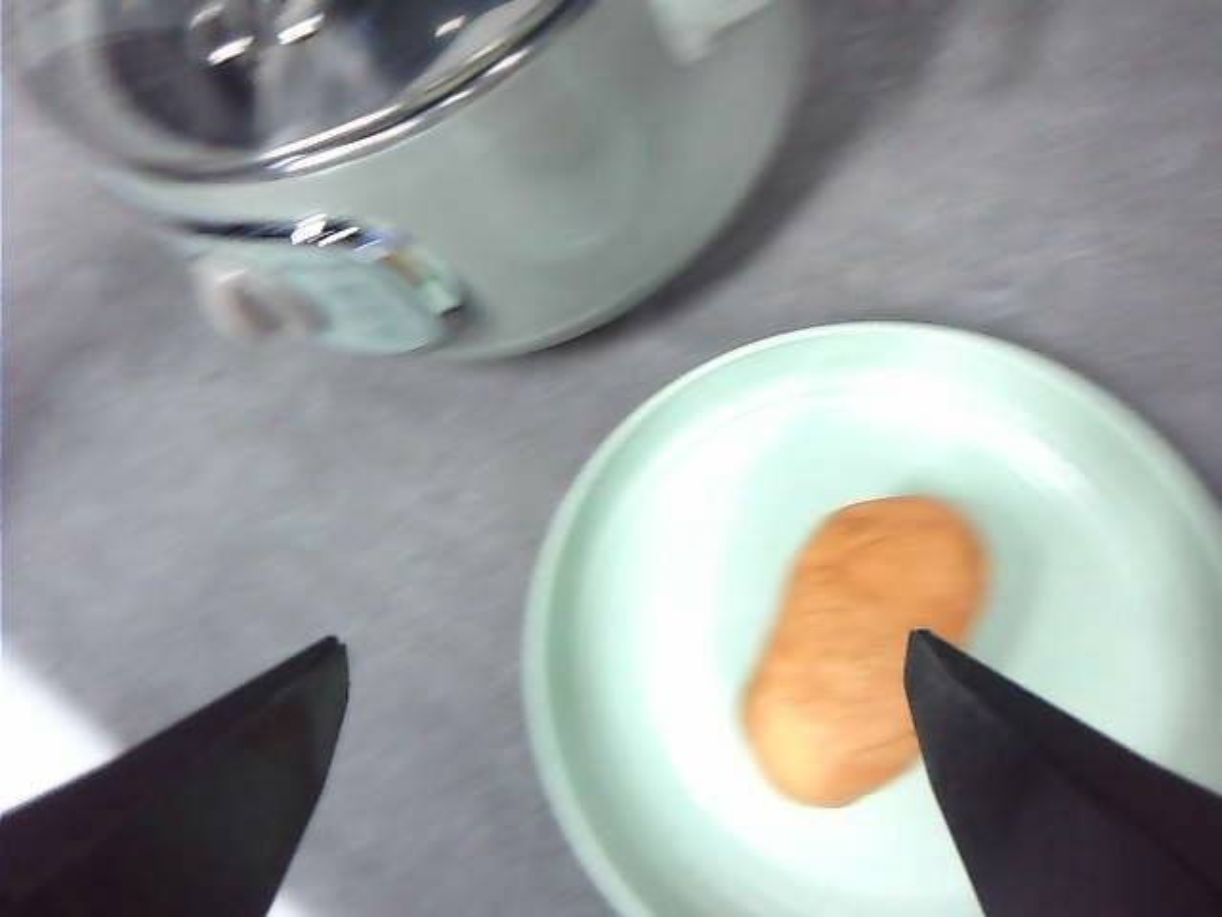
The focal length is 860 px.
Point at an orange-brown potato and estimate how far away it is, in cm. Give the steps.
Pixel: (892, 564)
Edges: (796, 797), (925, 497)
Size in the image = √((925 - 796)² + (797 - 497)²) = 327 px
True size ≈ 8.4 cm
Distance = focal length · true size / size in the image = 860 · 8.4 / 327 = 22.1 cm
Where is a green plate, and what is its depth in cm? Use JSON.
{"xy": [676, 533], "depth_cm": 29.4}
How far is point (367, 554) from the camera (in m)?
0.337
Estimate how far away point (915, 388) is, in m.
0.278
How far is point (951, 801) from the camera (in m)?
0.111
